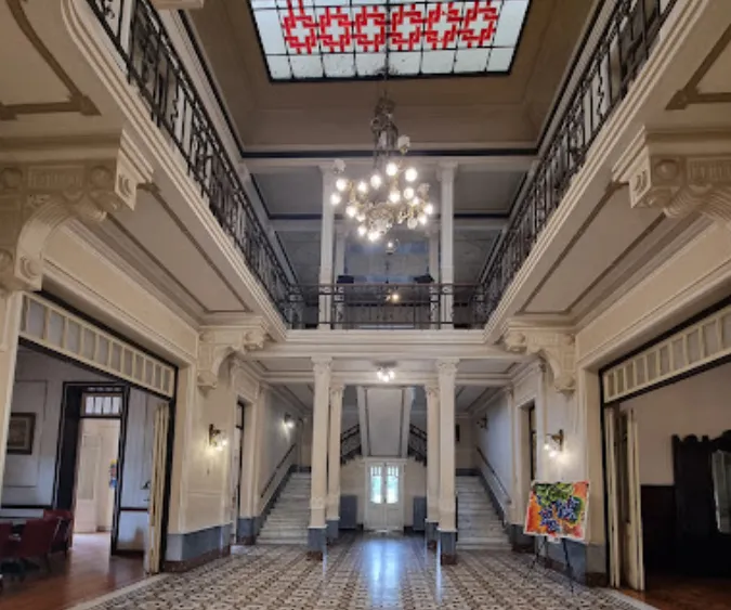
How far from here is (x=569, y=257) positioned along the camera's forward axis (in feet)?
21.9

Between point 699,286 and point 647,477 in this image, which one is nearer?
point 699,286

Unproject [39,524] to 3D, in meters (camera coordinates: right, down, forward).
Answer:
(-3.92, 2.64, 8.45)

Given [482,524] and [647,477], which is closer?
[647,477]

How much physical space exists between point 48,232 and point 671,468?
8.88 meters

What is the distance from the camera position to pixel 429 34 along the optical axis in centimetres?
1070

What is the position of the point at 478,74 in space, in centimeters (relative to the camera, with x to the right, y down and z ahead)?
(185, -379, 1156)

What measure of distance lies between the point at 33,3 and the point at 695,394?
986 cm

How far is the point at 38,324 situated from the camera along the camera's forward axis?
566cm

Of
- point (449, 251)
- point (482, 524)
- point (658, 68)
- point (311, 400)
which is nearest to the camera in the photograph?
point (658, 68)

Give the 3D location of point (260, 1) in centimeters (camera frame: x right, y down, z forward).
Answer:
(-150, -433, 1005)

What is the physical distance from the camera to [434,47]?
10961 millimetres

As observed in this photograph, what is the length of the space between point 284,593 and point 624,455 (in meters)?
4.41

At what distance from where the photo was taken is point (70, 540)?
1100 cm

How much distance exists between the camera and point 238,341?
9.42 meters

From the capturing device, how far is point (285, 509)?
15.0 meters

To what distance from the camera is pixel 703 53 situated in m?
3.57

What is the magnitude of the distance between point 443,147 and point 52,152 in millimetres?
8206

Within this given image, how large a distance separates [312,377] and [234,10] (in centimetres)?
627

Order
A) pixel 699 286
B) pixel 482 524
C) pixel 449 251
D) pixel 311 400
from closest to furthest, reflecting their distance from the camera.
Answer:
1. pixel 699 286
2. pixel 449 251
3. pixel 482 524
4. pixel 311 400

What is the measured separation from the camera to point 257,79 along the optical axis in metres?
11.7

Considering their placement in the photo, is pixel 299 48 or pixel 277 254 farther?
pixel 277 254

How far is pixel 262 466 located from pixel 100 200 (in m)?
10.0
